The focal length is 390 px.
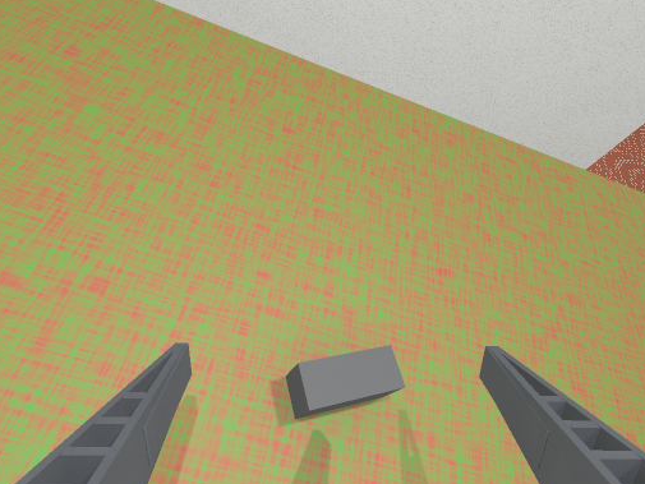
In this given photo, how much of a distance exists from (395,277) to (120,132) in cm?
19.9

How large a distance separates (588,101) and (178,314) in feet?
2.131

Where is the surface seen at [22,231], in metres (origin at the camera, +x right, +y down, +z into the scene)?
(-0.154, -0.005, 0.198)

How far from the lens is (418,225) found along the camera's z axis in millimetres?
286

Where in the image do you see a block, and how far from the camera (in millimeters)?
(342, 381), 181 millimeters

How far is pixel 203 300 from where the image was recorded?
208 mm

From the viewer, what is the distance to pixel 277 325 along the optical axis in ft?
0.702

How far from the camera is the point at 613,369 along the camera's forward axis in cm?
27.1

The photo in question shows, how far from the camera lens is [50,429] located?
15.9 centimetres

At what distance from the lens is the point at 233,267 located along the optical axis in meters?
0.224

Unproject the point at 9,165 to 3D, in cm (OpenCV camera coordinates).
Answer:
(-17.4, -4.2, 21.5)

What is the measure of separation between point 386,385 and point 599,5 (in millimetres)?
557

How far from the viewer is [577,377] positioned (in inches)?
10.15

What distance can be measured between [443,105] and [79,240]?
57.4 centimetres

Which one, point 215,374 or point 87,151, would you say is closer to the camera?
point 215,374

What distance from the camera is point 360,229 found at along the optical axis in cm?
26.8
